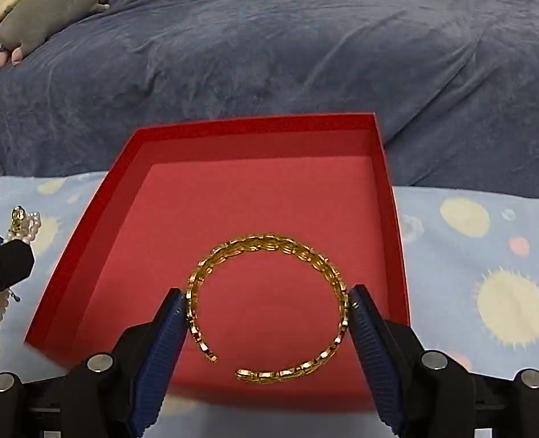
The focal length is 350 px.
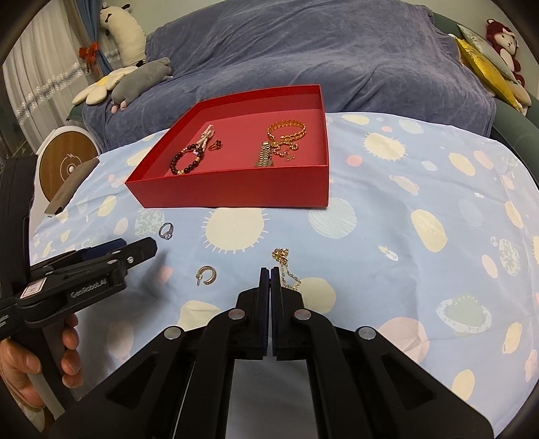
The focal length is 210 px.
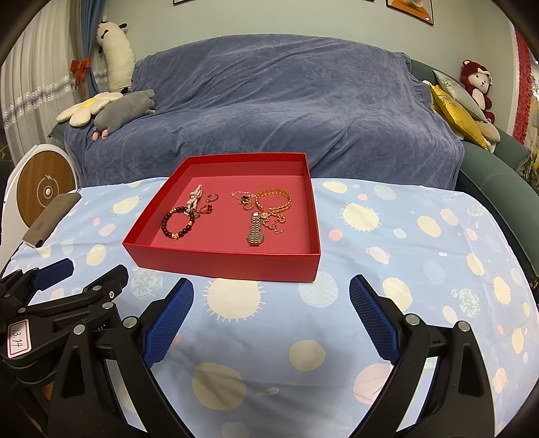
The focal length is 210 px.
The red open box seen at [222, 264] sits 21.4 centimetres from the camera.
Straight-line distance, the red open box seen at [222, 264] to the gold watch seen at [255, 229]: 8.3 centimetres.
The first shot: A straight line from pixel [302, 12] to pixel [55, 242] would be 63.2 centimetres long.
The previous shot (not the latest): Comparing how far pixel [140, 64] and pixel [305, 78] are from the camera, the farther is pixel [140, 64].
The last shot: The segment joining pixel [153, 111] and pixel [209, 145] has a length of 71.7 centimetres.
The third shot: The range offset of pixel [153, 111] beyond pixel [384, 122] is 31.0 centimetres.
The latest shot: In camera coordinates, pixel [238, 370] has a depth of 15.4 centimetres.
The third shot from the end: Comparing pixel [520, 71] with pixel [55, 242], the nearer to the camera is pixel [55, 242].
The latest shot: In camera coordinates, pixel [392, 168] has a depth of 74.8 centimetres.
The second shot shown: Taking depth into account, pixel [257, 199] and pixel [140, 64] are 186.3 centimetres apart.
